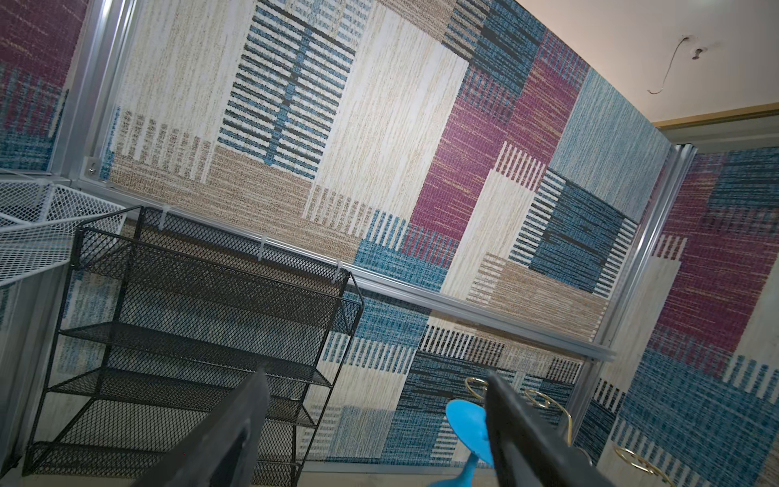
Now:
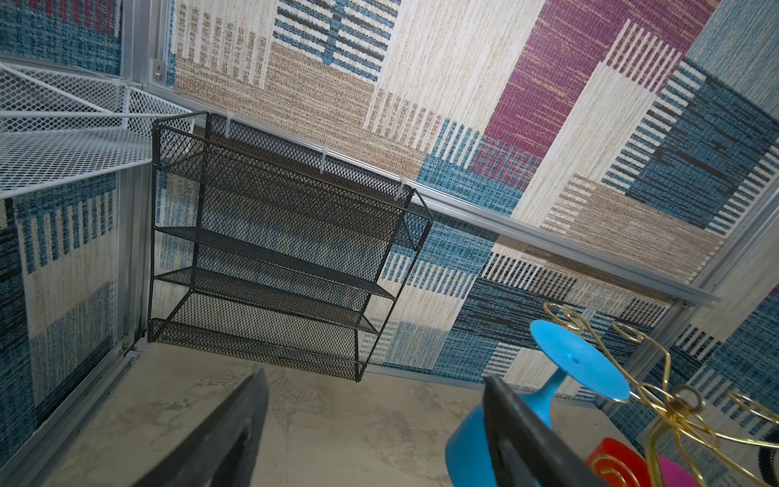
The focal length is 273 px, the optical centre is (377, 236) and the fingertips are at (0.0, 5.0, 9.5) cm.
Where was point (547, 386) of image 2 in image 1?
[466, 467]
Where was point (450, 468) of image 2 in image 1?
out of view
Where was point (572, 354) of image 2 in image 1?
[482, 432]
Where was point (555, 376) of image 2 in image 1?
[471, 457]
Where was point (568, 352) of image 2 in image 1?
[479, 430]
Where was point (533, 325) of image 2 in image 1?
[451, 405]
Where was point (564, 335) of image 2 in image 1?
[477, 412]
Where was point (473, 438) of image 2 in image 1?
out of view
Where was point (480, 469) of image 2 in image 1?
out of view
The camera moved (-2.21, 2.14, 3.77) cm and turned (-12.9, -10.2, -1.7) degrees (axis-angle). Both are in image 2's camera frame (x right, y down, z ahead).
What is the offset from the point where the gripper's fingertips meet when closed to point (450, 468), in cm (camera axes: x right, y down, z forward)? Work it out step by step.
Same point in image 1: out of view, so can't triangulate
Estimated depth ≈ 26.6 cm
Right of the camera ≈ 7.2 cm
Down from the camera ≈ 21.1 cm
Offset = (right, down, depth) - fingertips = (7.2, 21.1, 26.6) - (0.0, 5.0, 9.5) = (7.2, 16.1, 17.1) cm
Would the fingertips close on that exact spot? no
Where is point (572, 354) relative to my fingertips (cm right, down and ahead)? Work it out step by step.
Same point in image 1: (482, 432)
Lens distortion: small
With the camera's turn undone = (482, 432) rotated by (12.9, 10.2, 1.7) degrees = (520, 365)
Parallax in x = 520 - 572 = -52 px
Pixels from centre = 520 - 377 = 143 px
Depth = (focal length × move right - pixels from centre × move ahead) / parallax = (273 × (-2.21) - 143 × 3.77) / (-52) = (-603.33 - 539.11) / (-52) = -1142.44 / (-52) = 22.0 cm
Right of the camera ≈ 15.9 cm
Down from the camera ≈ 8.9 cm
Offset = (right, down, depth) - fingertips = (15.9, 8.9, 22.0) - (0.0, 5.0, 9.5) = (15.9, 3.9, 12.5) cm
Would the fingertips close on that exact spot? no
